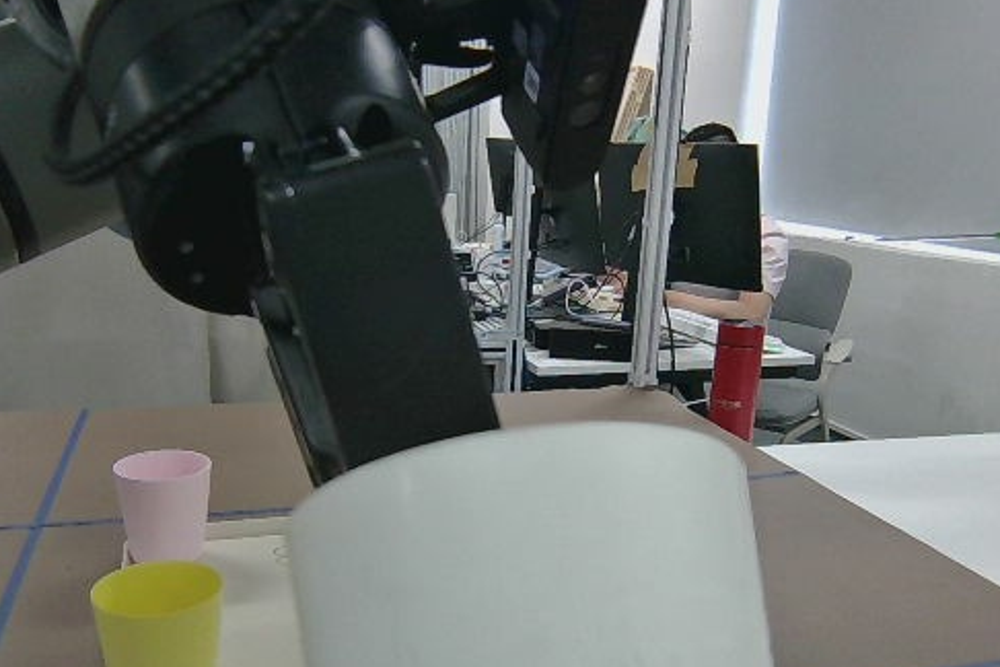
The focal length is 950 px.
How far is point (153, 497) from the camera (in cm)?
76.5
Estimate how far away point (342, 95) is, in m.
0.19
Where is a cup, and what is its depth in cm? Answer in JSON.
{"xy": [153, 608], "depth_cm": 60.9}
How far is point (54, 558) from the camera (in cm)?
81.0
